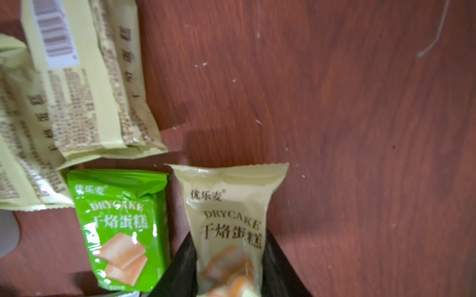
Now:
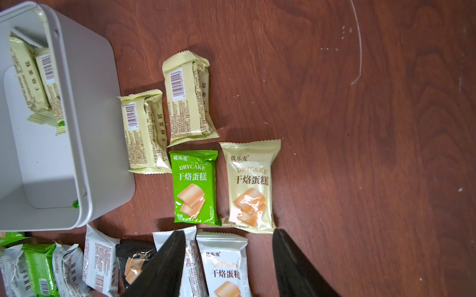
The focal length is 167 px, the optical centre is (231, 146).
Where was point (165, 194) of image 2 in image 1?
[80, 238]
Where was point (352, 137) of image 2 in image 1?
[398, 152]
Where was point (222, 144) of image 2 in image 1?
[173, 166]
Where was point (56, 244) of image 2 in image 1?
out of view
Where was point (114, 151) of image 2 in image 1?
out of view
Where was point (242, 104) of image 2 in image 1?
[214, 82]
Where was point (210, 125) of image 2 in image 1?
[144, 127]
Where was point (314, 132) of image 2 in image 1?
[340, 140]
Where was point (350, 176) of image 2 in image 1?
[383, 210]
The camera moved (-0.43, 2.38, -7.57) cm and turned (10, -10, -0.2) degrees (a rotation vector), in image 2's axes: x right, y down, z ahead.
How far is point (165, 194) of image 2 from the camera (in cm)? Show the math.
Match in image 1: (80, 238)
Lens distortion: small, but non-square pixels can throw off triangulation
Depth ≈ 18.6 cm
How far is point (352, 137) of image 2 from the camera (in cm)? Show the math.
Match in image 1: (398, 152)
Lens distortion: small
Without the rotation = (398, 152) rotated by (-10, 10, 0.2) degrees = (475, 188)
Shift in x = 475 - 352 = 123 px
Pixels from centre = 475 - 231 = 244 px
Depth = (focal length · move right - pixels from centre · move ahead) / shift = (167 · (-0.43) - 244 · (-7.57)) / 123 = (-71.81 - (-1847.08)) / 123 = 1775.27 / 123 = 14.4 cm
